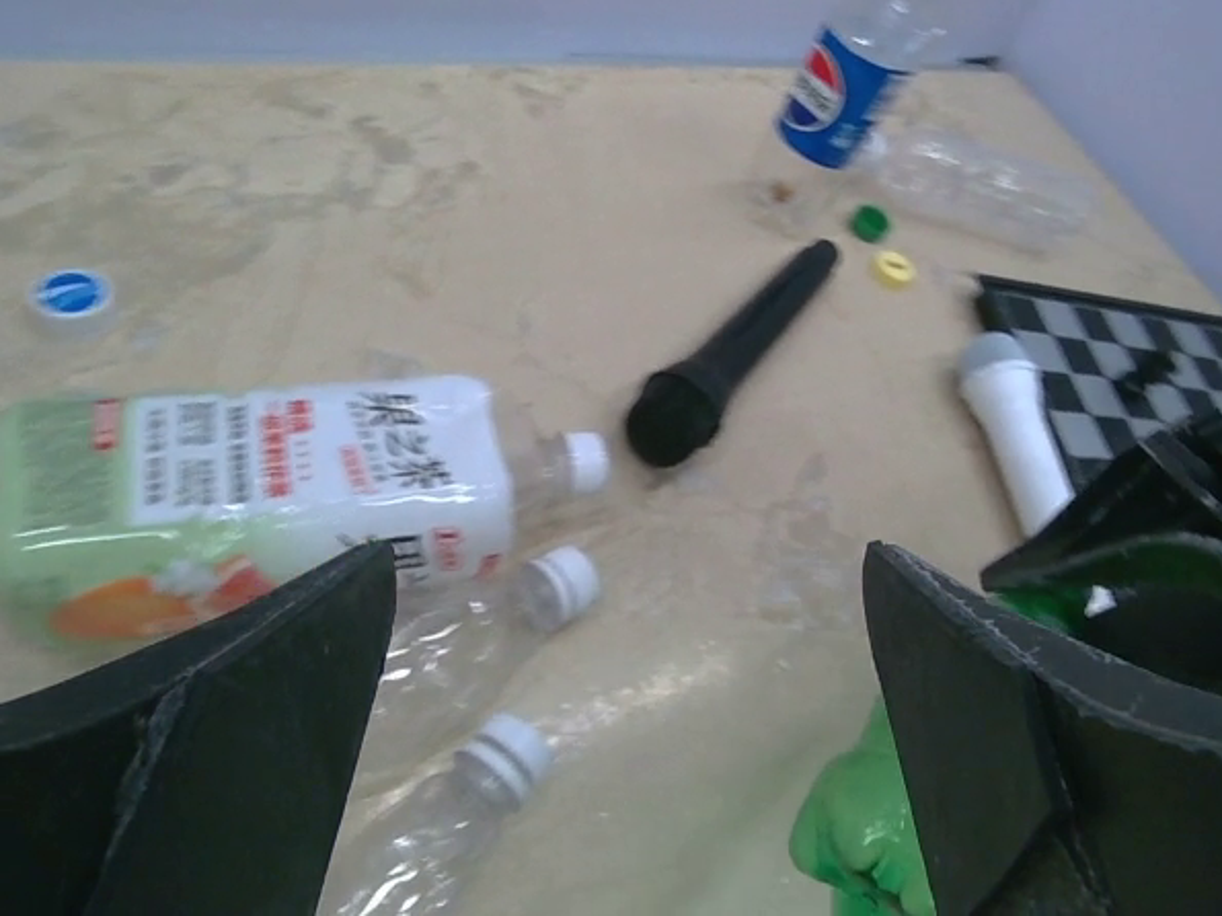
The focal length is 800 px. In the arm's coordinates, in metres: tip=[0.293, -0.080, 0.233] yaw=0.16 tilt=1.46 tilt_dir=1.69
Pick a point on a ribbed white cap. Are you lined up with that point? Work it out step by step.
Ribbed white cap: at (590, 463)
Where the gripper would land if it went straight down: (498, 769)
Error right in the image ≈ 0.026 m
Error up in the image ≈ 0.131 m
Image right, in the arm's axes = (cos(yaw), sin(yaw)) = (cos(0.16), sin(0.16)) = (0.987, 0.159)
Image up, in the arm's axes = (-sin(yaw), cos(yaw)) = (-0.159, 0.987)
Move = error right · image right + error up · image up = 0.026 · (0.987, 0.159) + 0.131 · (-0.159, 0.987) = (0.005, 0.133) m
New position = tip + move = (0.293, -0.080) + (0.005, 0.133) = (0.298, 0.053) m
Length of the move = √(0.005² + 0.133²) = 0.133 m
Lined up (within 0.02 m)? 0.133 ≥ 0.02, so no
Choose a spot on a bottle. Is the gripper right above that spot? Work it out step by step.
Bottle: at (873, 42)
Where the gripper would land if it went straight down: (498, 769)
Error right in the image ≈ 0.160 m
Error up in the image ≈ 0.387 m
Image right, in the arm's axes = (cos(yaw), sin(yaw)) = (cos(0.16), sin(0.16)) = (0.987, 0.159)
Image up, in the arm's axes = (-sin(yaw), cos(yaw)) = (-0.159, 0.987)
Move = error right · image right + error up · image up = 0.160 · (0.987, 0.159) + 0.387 · (-0.159, 0.987) = (0.096, 0.407) m
New position = tip + move = (0.293, -0.080) + (0.096, 0.407) = (0.389, 0.327) m
Length of the move = √(0.096² + 0.407²) = 0.418 m
Lined up (within 0.02 m)? 0.418 ≥ 0.02, so no
